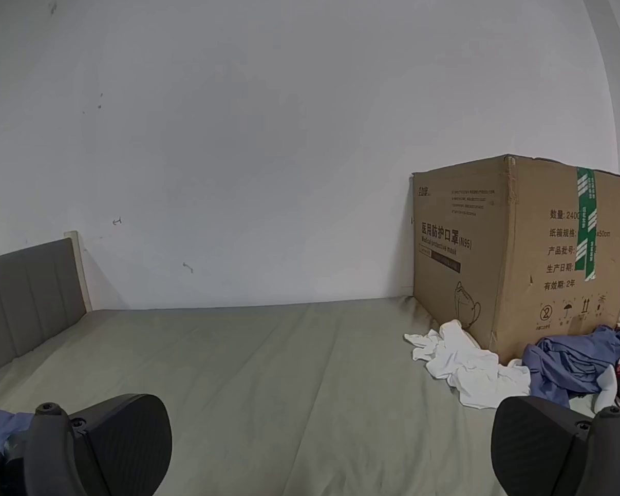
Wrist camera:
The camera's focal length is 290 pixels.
The real-world distance between the spot at pixel (199, 320) and the spot at pixel (460, 431) is approximately 89.9 cm.
From where the picture was taken, the spot at pixel (294, 265) is about 114.5 cm away.
Relative to the camera, the spot at pixel (99, 262) sits at a depth of 114.7 cm.
Looking through the camera, the spot at pixel (414, 445) is about 38.6 cm away.
